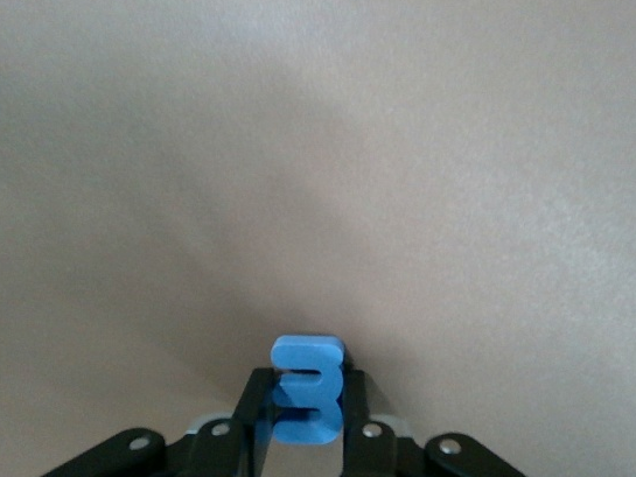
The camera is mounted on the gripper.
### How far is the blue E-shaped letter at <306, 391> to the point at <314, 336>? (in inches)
0.7 in

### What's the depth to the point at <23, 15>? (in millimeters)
150 mm

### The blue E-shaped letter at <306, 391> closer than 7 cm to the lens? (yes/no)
no

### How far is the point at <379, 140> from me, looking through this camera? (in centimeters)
14.4 cm

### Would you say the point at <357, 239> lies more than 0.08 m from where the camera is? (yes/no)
yes

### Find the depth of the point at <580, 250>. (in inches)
5.6 in

